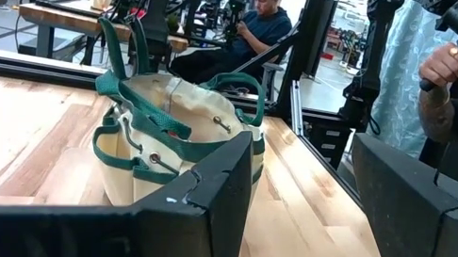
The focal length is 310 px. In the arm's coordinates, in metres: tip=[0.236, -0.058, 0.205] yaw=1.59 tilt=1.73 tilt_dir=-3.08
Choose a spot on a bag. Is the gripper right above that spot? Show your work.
Bag: pixel (171, 120)
Where the gripper would land: below the image
Gap right in the image ≈ -0.089 m
Gap up in the image ≈ 0.150 m
Image right, in the arm's axes = (cos(yaw), sin(yaw)) = (cos(1.59), sin(1.59)) = (-0.019, 1.000)
Image up, in the arm's axes = (-sin(yaw), cos(yaw)) = (-1.000, -0.019)
Move = gap right * image right + gap up * image up = -0.089 * (-0.019, 1.000) + 0.150 * (-1.000, -0.019) = (-0.148, -0.092) m
Target = tip + move = (0.236, -0.058) + (-0.148, -0.092) = (0.088, -0.150) m
Length of the move = sqrt((-0.148)^2 + (-0.092)^2) = 0.174 m
Lined up (within 0.02 m)? 0.174 >= 0.02, so no
